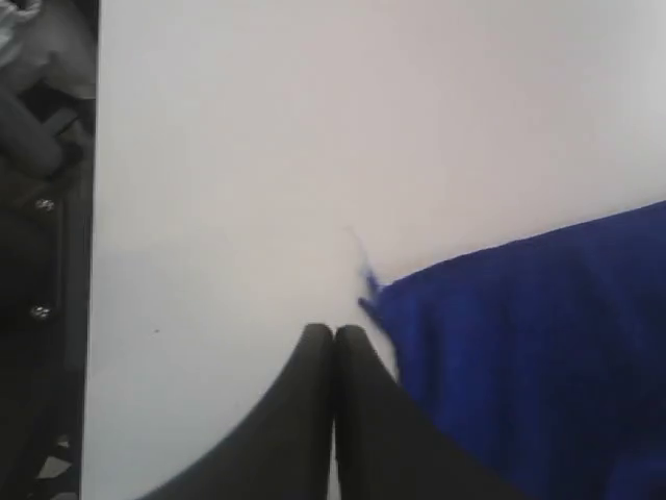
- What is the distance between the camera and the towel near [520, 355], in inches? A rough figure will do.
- Roughly 9 in.
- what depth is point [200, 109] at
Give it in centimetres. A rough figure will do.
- That's 35 cm.
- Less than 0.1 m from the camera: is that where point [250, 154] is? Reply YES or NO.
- NO.
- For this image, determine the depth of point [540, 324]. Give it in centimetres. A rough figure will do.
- Somewhere near 23 cm.
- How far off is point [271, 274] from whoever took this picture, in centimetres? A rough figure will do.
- Roughly 28 cm from the viewpoint.
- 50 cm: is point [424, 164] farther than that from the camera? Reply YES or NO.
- NO.
